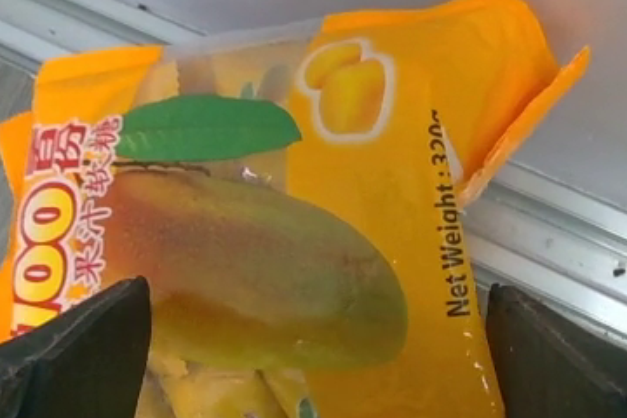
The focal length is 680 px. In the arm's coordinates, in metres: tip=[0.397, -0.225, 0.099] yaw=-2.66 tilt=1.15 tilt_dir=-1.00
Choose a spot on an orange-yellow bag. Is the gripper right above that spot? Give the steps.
Orange-yellow bag: at (283, 176)
Spot straight below the gripper: (313, 302)
Gap right in the picture ≈ -0.006 m
Gap up in the picture ≈ 0.028 m
Picture right, in the arm's axes = (cos(yaw), sin(yaw)) = (cos(-2.66), sin(-2.66)) = (-0.886, -0.463)
Picture up, in the arm's axes = (-sin(yaw), cos(yaw)) = (0.463, -0.886)
Move = gap right · picture right + gap up · picture up = -0.006 · (-0.886, -0.463) + 0.028 · (0.463, -0.886) = (0.018, -0.022) m
Target = tip + move = (0.397, -0.225) + (0.018, -0.022) = (0.415, -0.247) m
Length of the move = √(0.018² + (-0.022)²) = 0.028 m
Lined up (within 0.02 m)? 0.028 ≥ 0.02, so no
